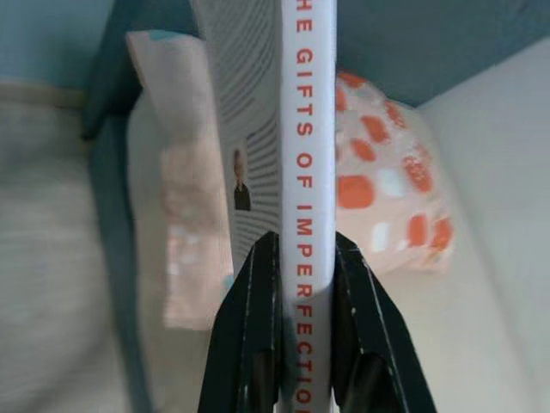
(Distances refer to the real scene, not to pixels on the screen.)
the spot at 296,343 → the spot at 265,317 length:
15 mm.
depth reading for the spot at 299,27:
77 mm.
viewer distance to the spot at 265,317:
68 mm.
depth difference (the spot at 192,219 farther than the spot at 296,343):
291 mm.
